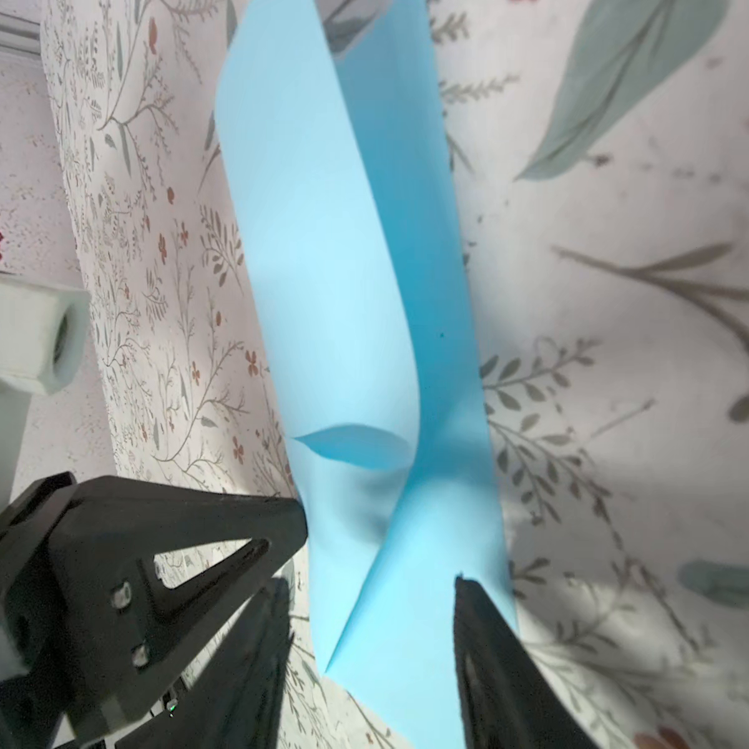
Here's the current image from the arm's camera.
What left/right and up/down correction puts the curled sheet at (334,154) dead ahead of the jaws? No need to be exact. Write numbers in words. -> Left by nine millimetres / up by eighty-four millimetres
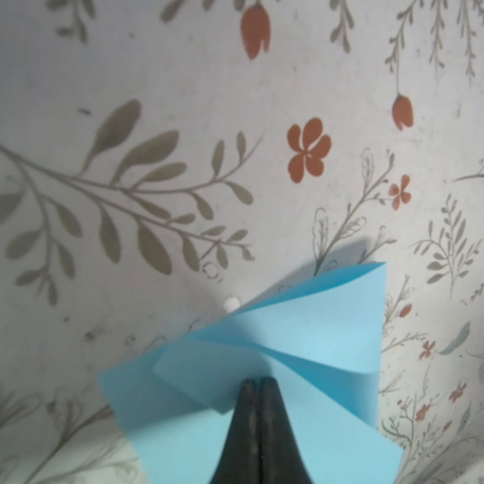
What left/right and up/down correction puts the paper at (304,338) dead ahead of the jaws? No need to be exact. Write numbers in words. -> Right by seventeen millimetres / up by ten millimetres
